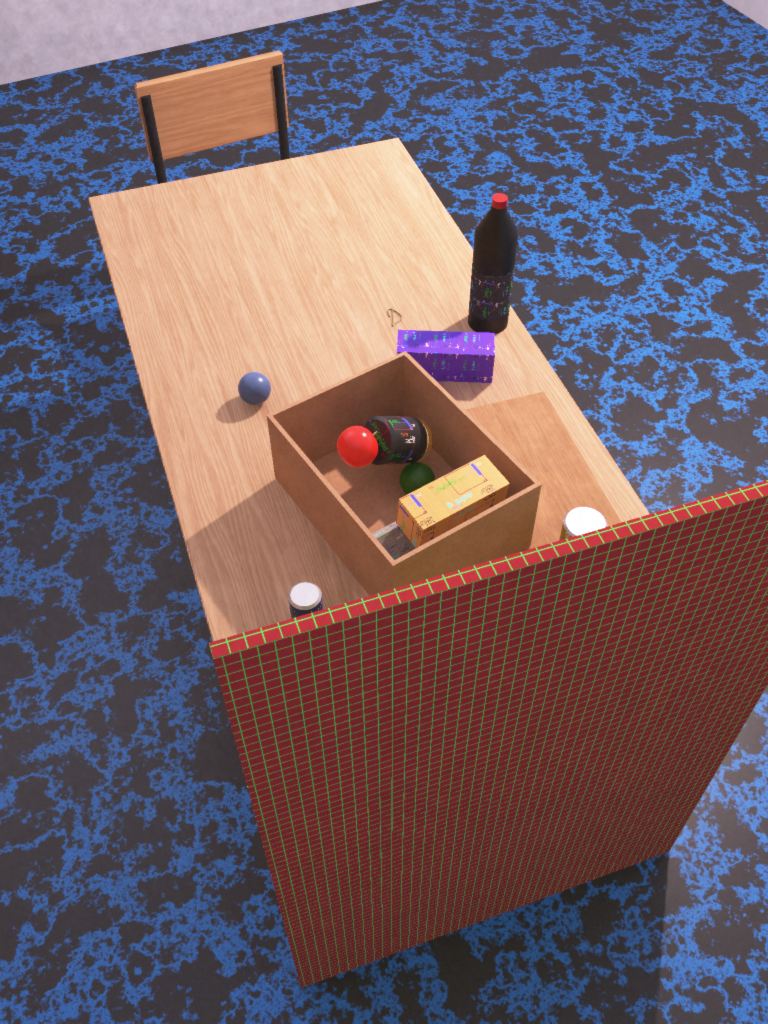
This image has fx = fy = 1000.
Query: Distance from the jar at (399,439) to the ball at (254,388)? Roughly is fine. Answer in a sentence.
Result: In the real scene, the ball at (254,388) and the jar at (399,439) are separated by 0.4 metres, point to point.
Query: Judging by depth only, is the box at (450,501) nearer to the viewer than the bottle at (493,269)?
Result: yes
Query: hey which is further back, the surface at (318,100) or the jar at (399,439)
Answer in a sentence.
Result: Of the surface at (318,100) and the jar at (399,439), the camera is farther from the surface at (318,100).
Query: Is the surface at (529,274) located more distant from the camera compared to the ball at (254,388)?
Result: yes
Query: How far off is the surface at (383,377) from whoever took this picture? Roughly is fine. Answer in a sentence.
Result: Judging by eye, the surface at (383,377) is 1.9 metres from the camera.
Query: Estimate depth: the surface at (640,1005). Roughly is fine. Answer in a sentence.
Result: From the lens, the surface at (640,1005) is about 2.0 metres away.
